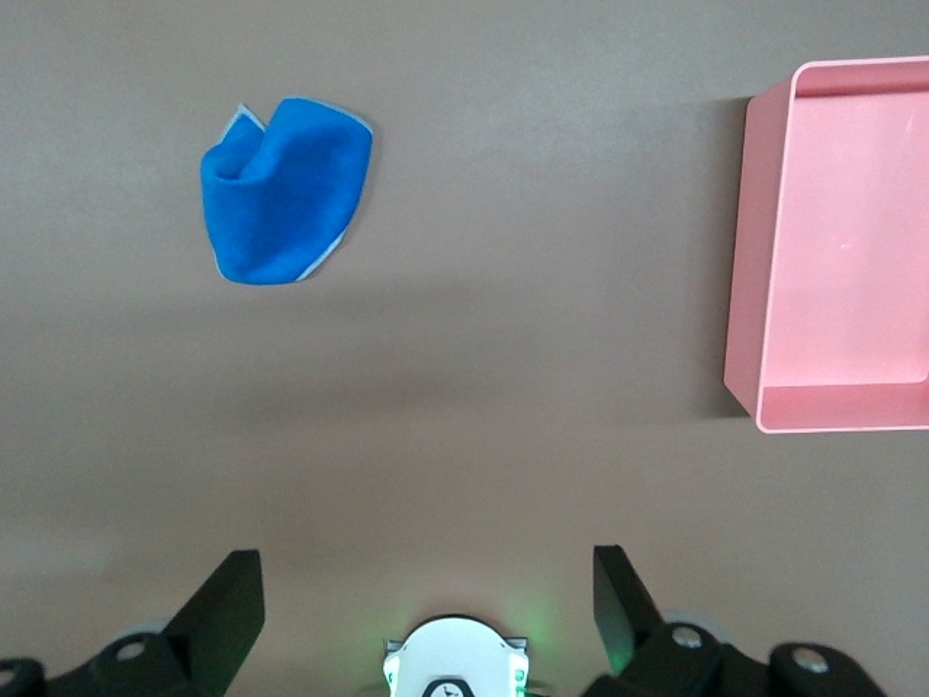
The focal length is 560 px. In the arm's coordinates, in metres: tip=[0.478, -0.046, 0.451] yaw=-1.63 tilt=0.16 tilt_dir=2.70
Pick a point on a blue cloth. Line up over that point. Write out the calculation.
Blue cloth: at (282, 182)
Spot straight below the gripper: (478, 294)
Gap right in the picture ≈ -0.180 m
Gap up in the picture ≈ 0.117 m
Picture right, in the arm's axes = (cos(yaw), sin(yaw)) = (cos(-1.63), sin(-1.63)) = (-0.059, -0.998)
Picture up, in the arm's axes = (-sin(yaw), cos(yaw)) = (0.998, -0.059)
Move = gap right * picture right + gap up * picture up = -0.180 * (-0.059, -0.998) + 0.117 * (0.998, -0.059) = (0.127, 0.173) m
New position = tip + move = (0.478, -0.046) + (0.127, 0.173) = (0.605, 0.127) m
Length of the move = sqrt(0.127^2 + 0.173^2) = 0.215 m
Already lined up (within 0.02 m)? 0.215 >= 0.02, so no
